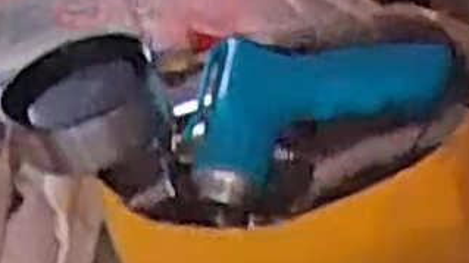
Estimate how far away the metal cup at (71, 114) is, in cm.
48.3
